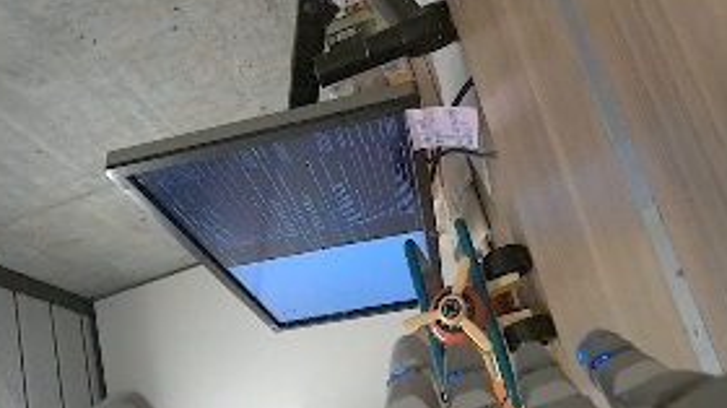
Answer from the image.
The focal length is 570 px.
Prompt: which is nearer, pixel (86, 235) or pixel (575, 50)
Format: JSON
Response: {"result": "pixel (575, 50)"}

Prompt: which is nearer, pixel (112, 365) or pixel (653, 310)
Format: JSON
Response: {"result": "pixel (653, 310)"}

Prompt: which is nearer, pixel (138, 131) or pixel (141, 328)
Format: JSON
Response: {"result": "pixel (138, 131)"}

Prompt: Checking: how far is pixel (92, 3) from my camera right now? (in feet) Round it. Format: JSON
Response: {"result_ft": 4}

Prompt: From pixel (653, 310), how far is pixel (92, 3)? (in feet) Round it. Format: JSON
Response: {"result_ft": 4}

